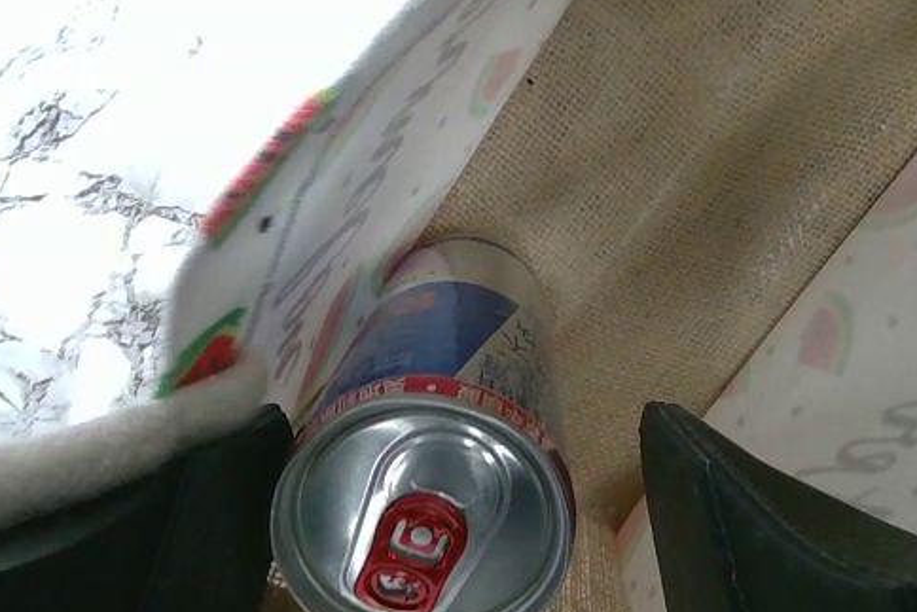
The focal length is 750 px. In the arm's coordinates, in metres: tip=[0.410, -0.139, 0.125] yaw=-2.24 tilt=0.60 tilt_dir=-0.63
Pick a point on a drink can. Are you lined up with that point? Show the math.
Drink can: at (425, 504)
Spot straight below the gripper: (465, 418)
Offset right in the image ≈ -0.005 m
Offset up in the image ≈ -0.003 m
Image right, in the arm's axes = (cos(yaw), sin(yaw)) = (cos(-2.24), sin(-2.24)) = (-0.620, -0.784)
Image up, in the arm's axes = (-sin(yaw), cos(yaw)) = (0.784, -0.620)
Move = offset right * image right + offset up * image up = -0.005 * (-0.620, -0.784) + (-0.003) * (0.784, -0.620) = (0.001, 0.006) m
Target = tip + move = (0.410, -0.139) + (0.001, 0.006) = (0.411, -0.133) m
Distance to move = sqrt(0.001^2 + 0.006^2) = 0.006 m
Lined up (within 0.02 m)? 0.006 < 0.02, so yes
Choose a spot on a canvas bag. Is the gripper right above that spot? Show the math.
Canvas bag: at (779, 23)
Spot straight below the gripper: (465, 418)
Offset right in the image ≈ 0.088 m
Offset up in the image ≈ 0.085 m
Image right, in the arm's axes = (cos(yaw), sin(yaw)) = (cos(-2.24), sin(-2.24)) = (-0.620, -0.784)
Image up, in the arm's axes = (-sin(yaw), cos(yaw)) = (0.784, -0.620)
Move = offset right * image right + offset up * image up = 0.088 * (-0.620, -0.784) + 0.085 * (0.784, -0.620) = (0.012, -0.122) m
Target = tip + move = (0.410, -0.139) + (0.012, -0.122) = (0.422, -0.261) m
Distance to move = sqrt(0.012^2 + (-0.122)^2) = 0.123 m
Lined up (within 0.02 m)? 0.123 >= 0.02, so no
